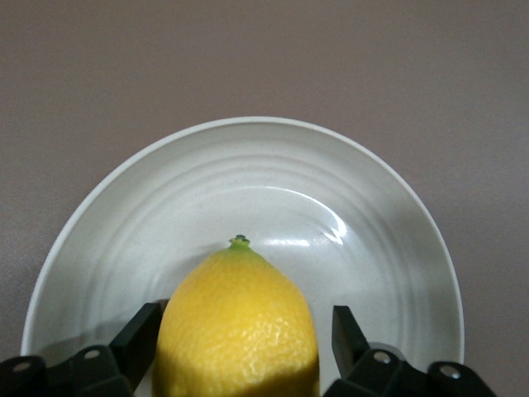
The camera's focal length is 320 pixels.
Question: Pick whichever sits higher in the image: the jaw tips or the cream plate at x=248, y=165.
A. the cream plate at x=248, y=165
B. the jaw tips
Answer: A. the cream plate at x=248, y=165

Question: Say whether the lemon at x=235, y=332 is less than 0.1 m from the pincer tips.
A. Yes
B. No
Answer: A. Yes

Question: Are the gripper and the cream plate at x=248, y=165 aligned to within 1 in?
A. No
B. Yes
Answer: A. No

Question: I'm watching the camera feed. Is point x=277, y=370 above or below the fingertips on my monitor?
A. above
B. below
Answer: B. below

